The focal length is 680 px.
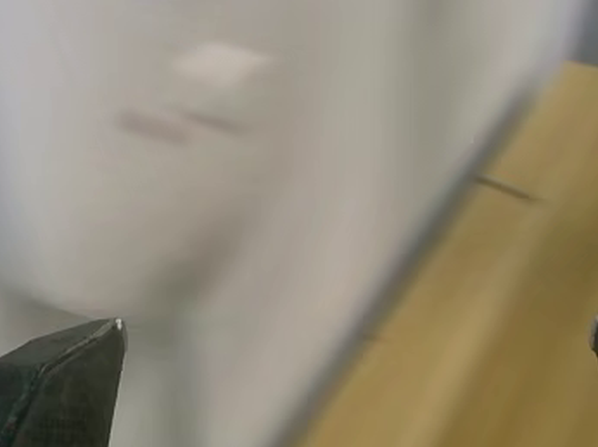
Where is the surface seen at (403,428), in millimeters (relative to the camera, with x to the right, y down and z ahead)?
(50, 100, 325)

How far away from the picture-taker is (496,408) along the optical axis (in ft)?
1.090

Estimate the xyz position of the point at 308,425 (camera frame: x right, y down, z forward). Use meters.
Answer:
(0.004, 0.101, 0.333)

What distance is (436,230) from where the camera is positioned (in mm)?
463

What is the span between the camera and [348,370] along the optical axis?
362 millimetres

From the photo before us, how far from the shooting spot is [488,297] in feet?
1.316

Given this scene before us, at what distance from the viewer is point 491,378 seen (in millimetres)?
347

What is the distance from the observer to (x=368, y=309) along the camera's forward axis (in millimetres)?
388

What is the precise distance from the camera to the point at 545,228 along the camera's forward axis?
45.1 centimetres

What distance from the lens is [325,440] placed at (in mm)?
325

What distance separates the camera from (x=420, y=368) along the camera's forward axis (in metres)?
0.358

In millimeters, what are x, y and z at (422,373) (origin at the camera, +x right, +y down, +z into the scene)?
(65, 79, 354)
